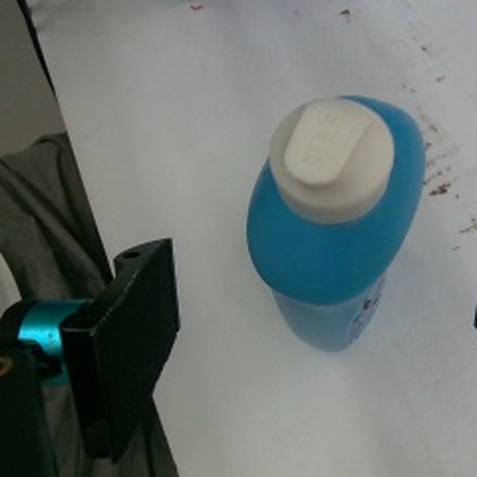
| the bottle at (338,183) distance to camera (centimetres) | 10.4 |
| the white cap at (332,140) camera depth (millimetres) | 104 |
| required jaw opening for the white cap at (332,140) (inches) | 1.2 |
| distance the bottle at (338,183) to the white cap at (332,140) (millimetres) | 11 |
